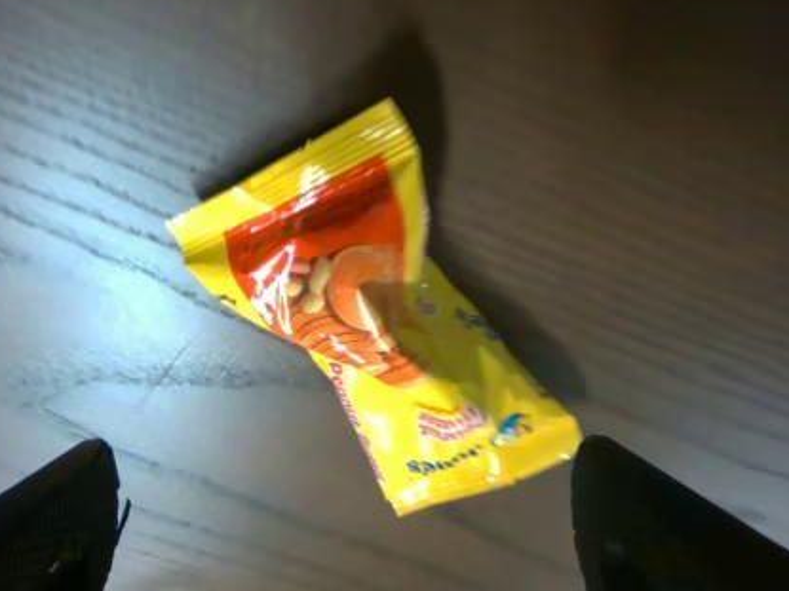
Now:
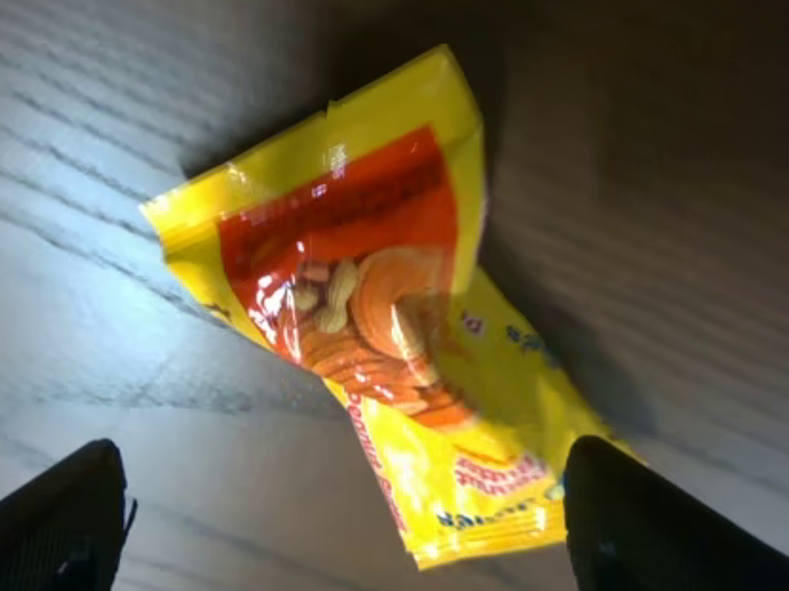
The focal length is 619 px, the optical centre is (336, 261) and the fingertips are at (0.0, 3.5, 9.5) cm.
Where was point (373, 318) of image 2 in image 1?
[343, 299]
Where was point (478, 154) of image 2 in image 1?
[417, 175]
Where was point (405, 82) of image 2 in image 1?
[361, 124]
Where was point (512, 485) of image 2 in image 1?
[461, 432]
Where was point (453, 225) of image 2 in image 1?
[401, 228]
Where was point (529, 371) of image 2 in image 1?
[473, 342]
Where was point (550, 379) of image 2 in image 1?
[490, 348]
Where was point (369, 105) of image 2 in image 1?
[335, 141]
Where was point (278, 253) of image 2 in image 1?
[271, 254]
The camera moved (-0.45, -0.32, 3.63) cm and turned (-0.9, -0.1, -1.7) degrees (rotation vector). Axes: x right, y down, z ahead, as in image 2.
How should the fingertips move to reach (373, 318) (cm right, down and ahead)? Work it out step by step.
Same point in image 1: (343, 299)
Lens distortion: small
Corrected for the turn = (343, 299) rotated by (0.9, 0.1, 1.7) degrees = (343, 289)
Shift in x = 343 - 373 = -30 px
Pixels from centre = 343 - 336 = 7 px
Depth = (focal length * move right - pixels from centre * move ahead) / shift = (619 * (-0.45) - 7 * 3.63) / (-30) = (-278.55 - 25.41) / (-30) = -303.96 / (-30) = 10.1 cm
Right of the camera = (x - centre x) * depth / focal length = (373 - 336) * 10.1 / 619 = 0.6 cm
Down from the camera = (y - centre y) * depth / focal length = (318 - 261) * 10.1 / 619 = 0.9 cm
From the fingertips = (right, down, depth) - fingertips = (0.6, 0.9, 10.1) - (0.0, 3.5, 9.5) = (0.6, -2.6, 0.6) cm
Would closing now pinch that exact spot? no
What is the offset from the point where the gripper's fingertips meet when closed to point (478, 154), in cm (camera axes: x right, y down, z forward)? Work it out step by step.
Same point in image 1: (417, 175)
Lens distortion: small
Corrected for the turn = (417, 175) rotated by (0.9, 0.1, 1.7) degrees = (421, 168)
Shift in x = 421 - 478 = -57 px
Pixels from centre = 421 - 336 = 85 px
Depth = (focal length * move right - pixels from centre * move ahead) / shift = (619 * (-0.45) - 85 * 3.63) / (-57) = (-278.55 - 308.55) / (-57) = -587.1 / (-57) = 10.3 cm
Right of the camera = (x - centre x) * depth / focal length = (478 - 336) * 10.3 / 619 = 2.4 cm
Down from the camera = (y - centre y) * depth / focal length = (154 - 261) * 10.3 / 619 = -1.8 cm
From the fingertips = (right, down, depth) - fingertips = (2.4, -1.8, 10.3) - (0.0, 3.5, 9.5) = (2.4, -5.3, 0.8) cm
Would closing now pinch that exact spot? no
